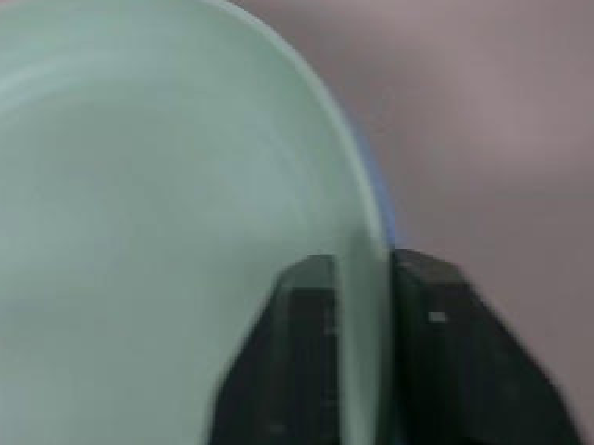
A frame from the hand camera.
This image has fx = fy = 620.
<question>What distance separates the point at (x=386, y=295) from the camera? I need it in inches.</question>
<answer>3.6 inches.</answer>
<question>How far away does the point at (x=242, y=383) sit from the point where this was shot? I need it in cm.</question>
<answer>7.2 centimeters.</answer>
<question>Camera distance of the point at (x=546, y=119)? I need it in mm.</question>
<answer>135 millimeters.</answer>
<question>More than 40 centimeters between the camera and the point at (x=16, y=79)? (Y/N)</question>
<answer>N.</answer>
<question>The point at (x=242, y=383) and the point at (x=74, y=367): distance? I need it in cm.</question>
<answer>8.0 centimeters.</answer>
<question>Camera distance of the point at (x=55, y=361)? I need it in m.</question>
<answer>0.141 meters.</answer>
